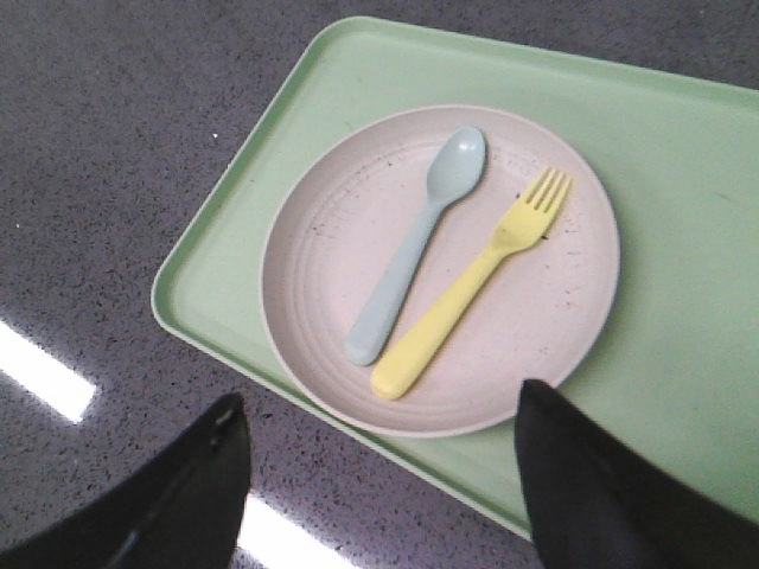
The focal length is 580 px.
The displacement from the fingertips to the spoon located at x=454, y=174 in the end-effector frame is 4.3 cm to the right, 0.1 cm up and 25.3 cm forward.
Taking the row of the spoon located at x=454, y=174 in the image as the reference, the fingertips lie below it.
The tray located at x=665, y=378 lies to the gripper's right.
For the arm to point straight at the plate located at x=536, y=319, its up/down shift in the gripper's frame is 6.4 cm down.
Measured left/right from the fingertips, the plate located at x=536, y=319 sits 8.2 cm to the right.
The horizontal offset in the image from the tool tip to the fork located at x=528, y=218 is 8.2 cm to the right.
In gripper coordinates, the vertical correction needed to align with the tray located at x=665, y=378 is 7.8 cm down.
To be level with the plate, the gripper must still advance 18.9 cm.
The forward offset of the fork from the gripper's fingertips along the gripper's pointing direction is 22.7 cm.
